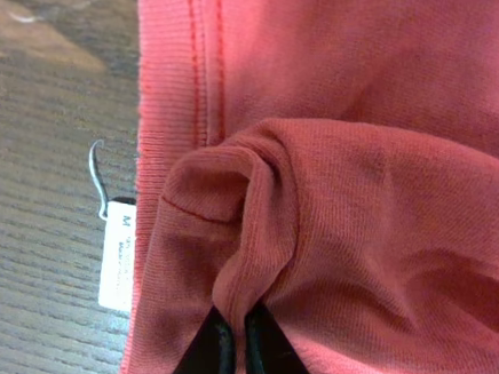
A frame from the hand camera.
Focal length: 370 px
[request] In which direction, right or left, would the cloth @ (370, 162) travel across the frame if it were brought toward the middle?
[reply] left
[request] If the cloth @ (370, 162) slid sideways at a constant speed, which way, right or left, would get it out of the photo sooner?
[reply] right
